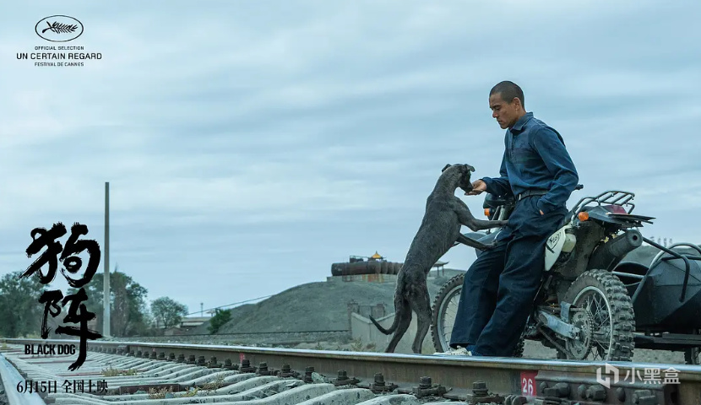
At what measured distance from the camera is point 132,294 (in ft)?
248

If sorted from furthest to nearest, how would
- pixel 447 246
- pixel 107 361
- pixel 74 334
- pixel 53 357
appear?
1. pixel 53 357
2. pixel 107 361
3. pixel 74 334
4. pixel 447 246

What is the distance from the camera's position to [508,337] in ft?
16.9

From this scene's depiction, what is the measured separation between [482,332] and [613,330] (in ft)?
2.62

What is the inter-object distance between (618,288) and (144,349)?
7847 mm

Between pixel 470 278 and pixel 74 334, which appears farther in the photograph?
pixel 74 334

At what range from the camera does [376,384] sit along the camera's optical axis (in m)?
4.72

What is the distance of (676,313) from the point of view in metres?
5.41

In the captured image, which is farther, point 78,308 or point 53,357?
point 53,357

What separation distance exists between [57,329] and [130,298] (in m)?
70.1

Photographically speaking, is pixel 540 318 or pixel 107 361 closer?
pixel 540 318

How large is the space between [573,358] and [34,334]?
34812 mm

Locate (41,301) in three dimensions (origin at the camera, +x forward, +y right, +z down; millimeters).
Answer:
(7414, -2757, 886)

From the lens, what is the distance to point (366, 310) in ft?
100.0

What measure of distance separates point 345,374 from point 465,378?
43.9 inches

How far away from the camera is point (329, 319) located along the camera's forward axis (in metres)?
45.7

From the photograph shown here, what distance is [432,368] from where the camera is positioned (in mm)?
4465

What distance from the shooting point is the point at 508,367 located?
374 centimetres

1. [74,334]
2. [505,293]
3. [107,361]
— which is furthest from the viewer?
[107,361]

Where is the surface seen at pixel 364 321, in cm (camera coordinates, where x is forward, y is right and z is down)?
(2639, 44, 380)

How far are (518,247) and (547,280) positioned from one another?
0.43 m

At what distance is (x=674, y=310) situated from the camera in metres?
5.38

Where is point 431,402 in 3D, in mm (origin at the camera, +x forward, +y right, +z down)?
(3854, 374, 927)
